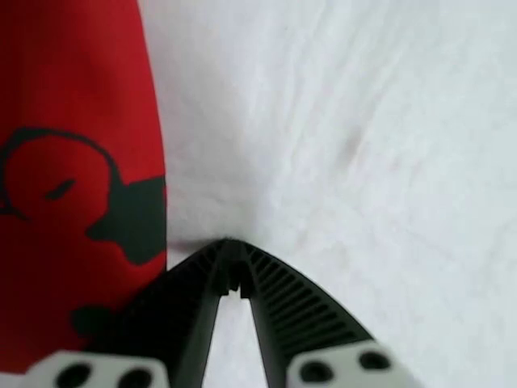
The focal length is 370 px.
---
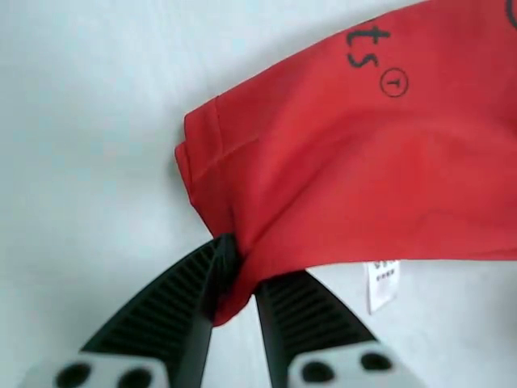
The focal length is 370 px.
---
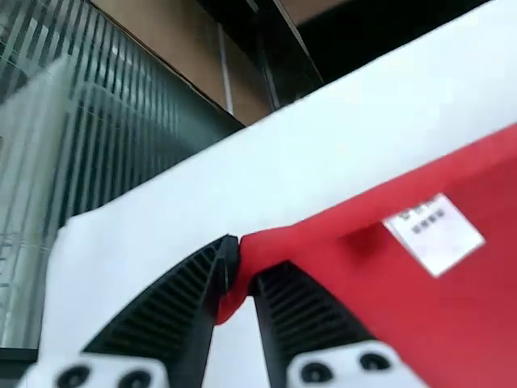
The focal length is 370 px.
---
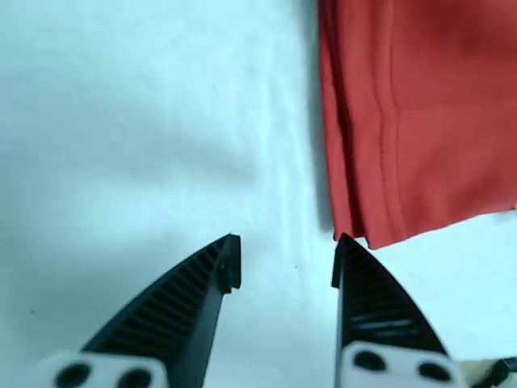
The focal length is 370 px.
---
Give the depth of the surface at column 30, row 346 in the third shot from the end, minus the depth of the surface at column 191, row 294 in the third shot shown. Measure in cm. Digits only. 11.1
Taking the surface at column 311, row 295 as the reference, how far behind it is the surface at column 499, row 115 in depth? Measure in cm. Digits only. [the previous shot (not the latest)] 16.2
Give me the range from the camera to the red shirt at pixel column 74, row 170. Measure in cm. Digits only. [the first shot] 9.7
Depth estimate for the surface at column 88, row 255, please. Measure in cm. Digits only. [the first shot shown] 10.3
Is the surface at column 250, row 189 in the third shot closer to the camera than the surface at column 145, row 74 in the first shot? Nope.
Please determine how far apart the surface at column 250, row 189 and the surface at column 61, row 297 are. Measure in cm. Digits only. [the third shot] 24.3
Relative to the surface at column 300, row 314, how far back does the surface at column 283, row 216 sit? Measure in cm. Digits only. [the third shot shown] 21.8
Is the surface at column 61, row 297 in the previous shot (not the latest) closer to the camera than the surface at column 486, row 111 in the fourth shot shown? Nope.
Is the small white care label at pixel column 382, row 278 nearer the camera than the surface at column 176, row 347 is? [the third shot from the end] Nope.
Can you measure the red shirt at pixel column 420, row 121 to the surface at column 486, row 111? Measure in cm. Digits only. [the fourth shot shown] 3.1
